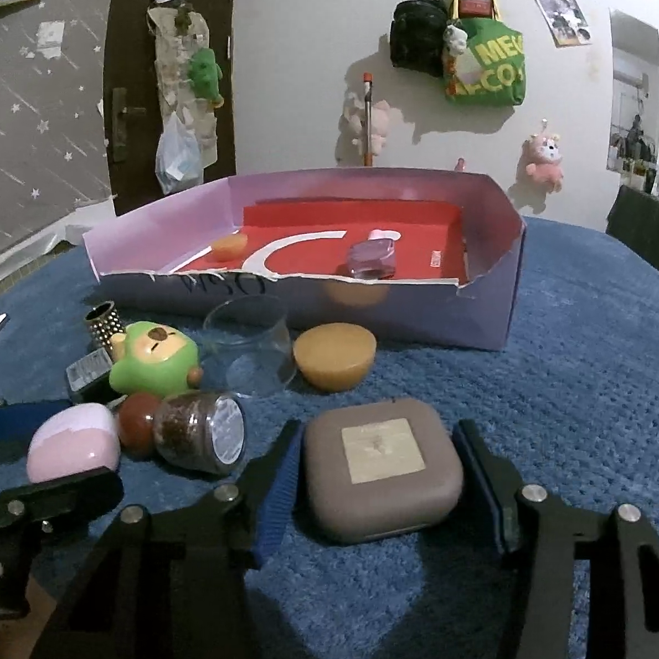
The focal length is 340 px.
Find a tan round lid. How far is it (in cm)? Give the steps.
Location: (333, 354)
Endpoints: (294, 357), (374, 357)
Apparent size = 374 - 294 = 80 px
Actual size ≈ 3.5 cm
Depth = focal length × actual size / apparent size = 340 × 3.5 / 80 = 14.9 cm
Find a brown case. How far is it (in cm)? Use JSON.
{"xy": [376, 509], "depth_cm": 8.5}
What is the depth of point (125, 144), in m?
0.718
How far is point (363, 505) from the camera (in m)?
0.085
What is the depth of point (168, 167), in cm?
88.0
